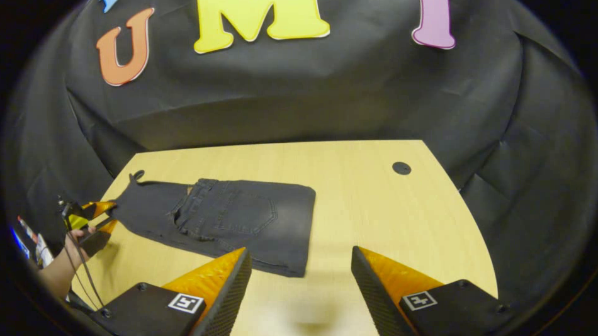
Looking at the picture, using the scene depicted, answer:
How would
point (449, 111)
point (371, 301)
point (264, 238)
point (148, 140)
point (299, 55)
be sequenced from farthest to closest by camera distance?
point (148, 140), point (449, 111), point (299, 55), point (264, 238), point (371, 301)

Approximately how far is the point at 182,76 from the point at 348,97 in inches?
17.75

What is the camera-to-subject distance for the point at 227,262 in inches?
4.67

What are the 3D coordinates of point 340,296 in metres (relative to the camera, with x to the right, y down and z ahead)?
(0.067, 0.231, 0.256)

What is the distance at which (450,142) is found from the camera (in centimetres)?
55.1

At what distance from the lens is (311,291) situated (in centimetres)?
26.8

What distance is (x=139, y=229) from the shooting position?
356mm

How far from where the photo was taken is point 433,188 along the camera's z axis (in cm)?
41.3

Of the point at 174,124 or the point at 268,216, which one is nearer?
the point at 268,216

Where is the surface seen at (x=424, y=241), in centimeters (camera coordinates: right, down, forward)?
(24.1, 16.0, 30.8)

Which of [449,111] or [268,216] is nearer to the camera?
[268,216]

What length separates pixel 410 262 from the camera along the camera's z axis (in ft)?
0.927

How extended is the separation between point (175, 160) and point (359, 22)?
0.704 meters

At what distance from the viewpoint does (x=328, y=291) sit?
0.265 metres

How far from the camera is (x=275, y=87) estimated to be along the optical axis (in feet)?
1.519

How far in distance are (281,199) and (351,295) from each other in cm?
25.1

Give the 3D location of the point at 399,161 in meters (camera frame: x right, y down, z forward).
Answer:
(0.275, -0.021, 0.503)

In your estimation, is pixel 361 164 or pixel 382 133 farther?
pixel 382 133

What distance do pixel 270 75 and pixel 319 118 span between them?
7.46 inches

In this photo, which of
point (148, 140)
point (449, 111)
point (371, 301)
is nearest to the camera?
point (371, 301)

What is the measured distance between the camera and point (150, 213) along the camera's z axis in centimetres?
39.5

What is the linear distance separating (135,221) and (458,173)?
112.0 centimetres

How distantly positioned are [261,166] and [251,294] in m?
0.361
